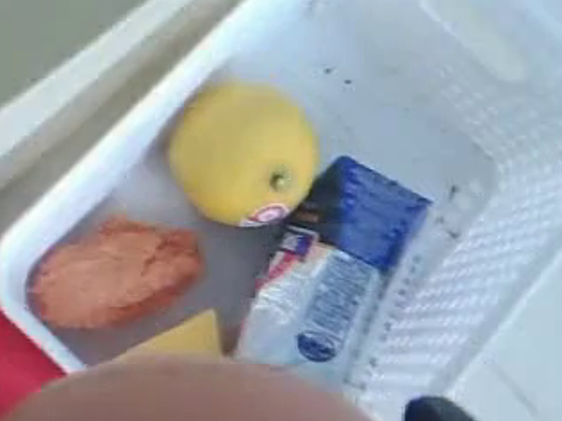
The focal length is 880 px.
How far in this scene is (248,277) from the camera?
37.7 centimetres

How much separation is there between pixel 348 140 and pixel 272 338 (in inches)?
4.44

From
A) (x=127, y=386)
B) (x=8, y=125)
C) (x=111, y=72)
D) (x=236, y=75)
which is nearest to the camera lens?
(x=127, y=386)

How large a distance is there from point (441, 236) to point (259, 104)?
118mm

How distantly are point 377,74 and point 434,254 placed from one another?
87 mm

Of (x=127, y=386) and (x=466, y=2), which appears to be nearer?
(x=127, y=386)

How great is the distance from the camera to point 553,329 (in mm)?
416

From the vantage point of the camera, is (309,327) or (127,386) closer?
(127,386)

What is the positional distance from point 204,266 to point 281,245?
0.125 feet

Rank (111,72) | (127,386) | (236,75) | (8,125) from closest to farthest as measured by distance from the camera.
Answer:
(127,386)
(8,125)
(111,72)
(236,75)

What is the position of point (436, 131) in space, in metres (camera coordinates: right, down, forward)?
(0.071, -0.036, 0.416)

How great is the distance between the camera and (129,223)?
353 millimetres

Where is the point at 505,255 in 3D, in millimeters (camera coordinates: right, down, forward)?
(85, 17, 351)

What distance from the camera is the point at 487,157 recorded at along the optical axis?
0.419 m

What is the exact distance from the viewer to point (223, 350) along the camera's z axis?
13.93 inches

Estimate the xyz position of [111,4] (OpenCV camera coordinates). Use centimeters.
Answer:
(-7.5, -9.1, 38.5)

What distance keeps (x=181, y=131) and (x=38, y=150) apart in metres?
0.057

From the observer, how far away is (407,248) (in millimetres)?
351

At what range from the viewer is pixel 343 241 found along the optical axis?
0.344m

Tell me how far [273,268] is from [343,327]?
3.6cm

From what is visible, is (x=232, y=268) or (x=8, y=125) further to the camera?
(x=232, y=268)

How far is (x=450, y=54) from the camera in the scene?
15.12 inches

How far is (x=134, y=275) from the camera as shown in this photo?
1.103ft
